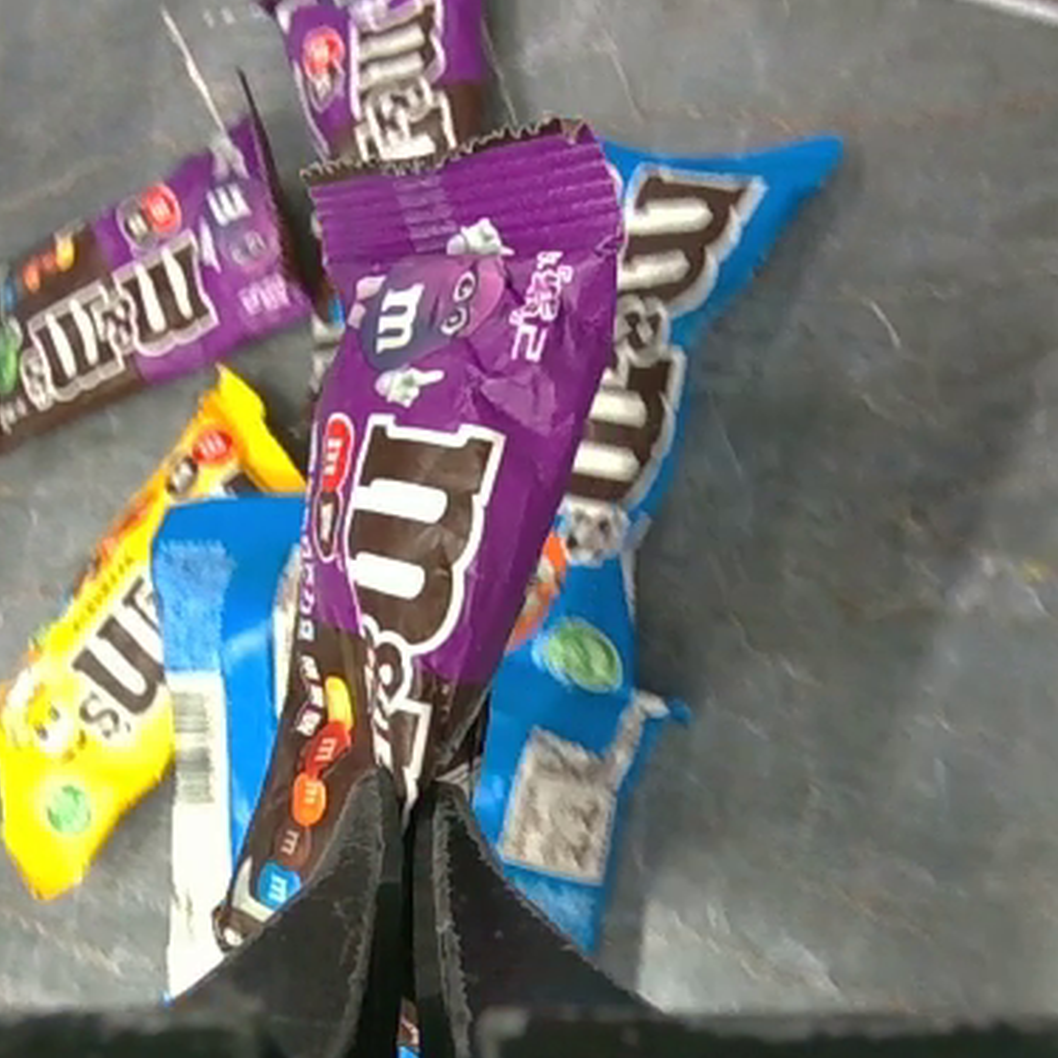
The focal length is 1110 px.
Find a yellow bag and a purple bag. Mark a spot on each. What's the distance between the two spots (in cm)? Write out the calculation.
Yellow bag: at (74, 734), depth ≈ 28.8 cm
Purple bag: at (131, 298), depth ≈ 29.7 cm
Offset in the image plane ≈ 11.7 cm
Depth offset = 29.7 - 28.8 = 0.9 cm
Straight-line distance = √(offset in the image plane² + depth offset²) = √(11.7² + 0.9²) = 11.7 cm
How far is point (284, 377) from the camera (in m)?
0.290
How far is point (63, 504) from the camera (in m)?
0.327
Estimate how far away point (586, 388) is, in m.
0.131
